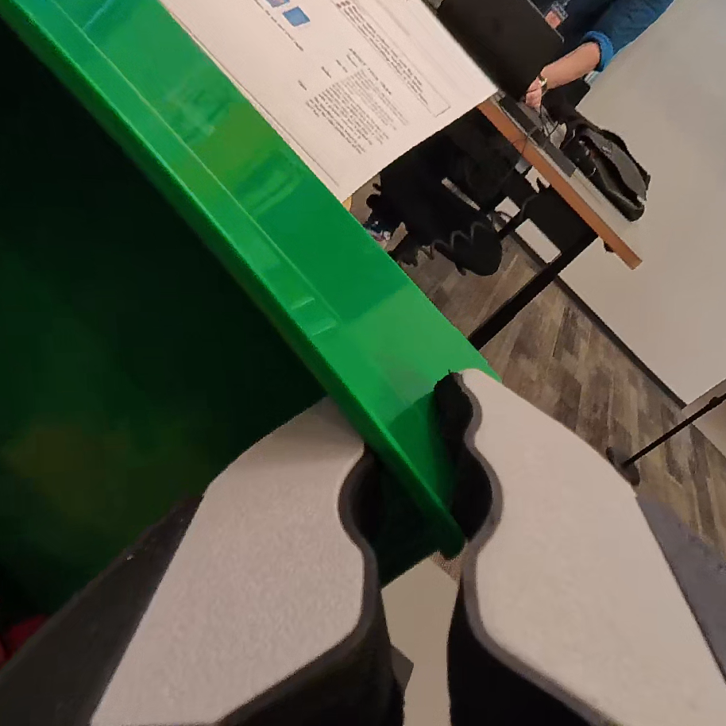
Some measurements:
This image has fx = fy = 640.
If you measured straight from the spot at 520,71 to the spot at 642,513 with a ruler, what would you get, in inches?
roughly 73in
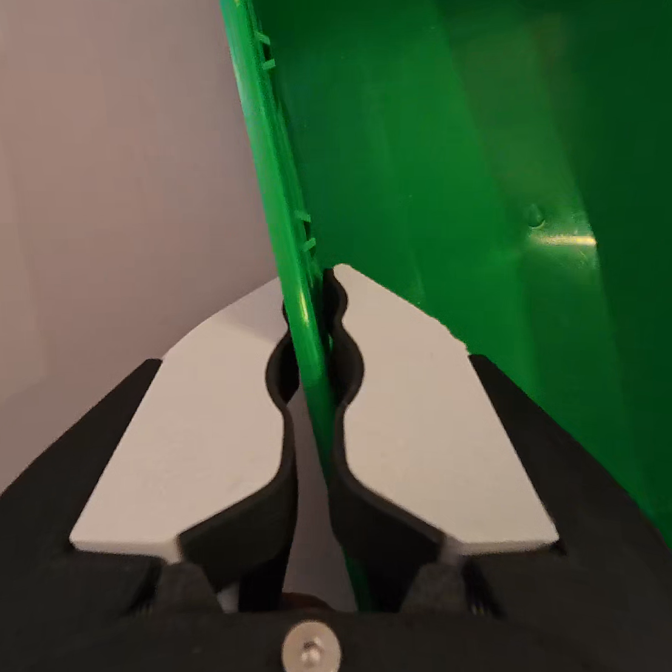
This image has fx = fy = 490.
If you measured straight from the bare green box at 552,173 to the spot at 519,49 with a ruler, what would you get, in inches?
roughly 2in
